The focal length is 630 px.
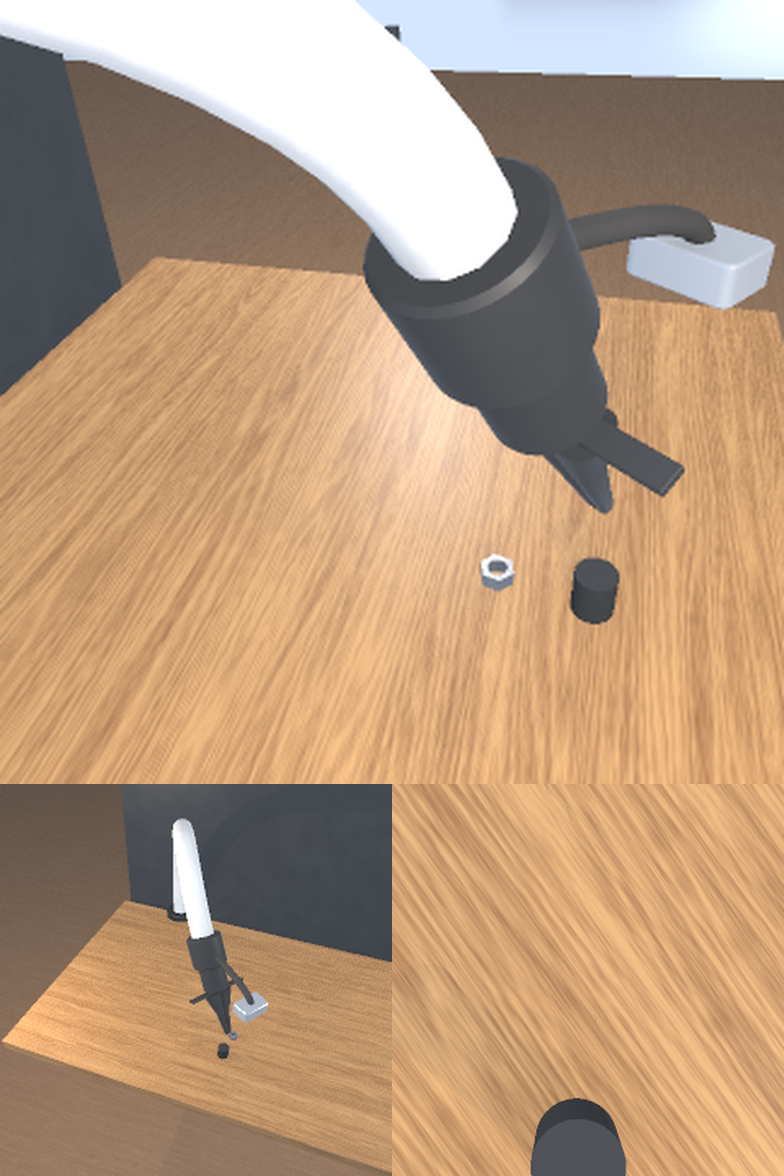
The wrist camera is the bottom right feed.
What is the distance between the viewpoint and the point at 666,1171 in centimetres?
20.1

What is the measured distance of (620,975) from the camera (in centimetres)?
20.0

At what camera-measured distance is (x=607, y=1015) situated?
20.0 cm

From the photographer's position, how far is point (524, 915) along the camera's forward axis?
199mm

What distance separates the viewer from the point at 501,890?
0.20 metres

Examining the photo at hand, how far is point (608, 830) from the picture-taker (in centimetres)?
20.0

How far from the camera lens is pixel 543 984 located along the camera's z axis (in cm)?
19.9

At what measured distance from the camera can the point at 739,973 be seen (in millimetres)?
201
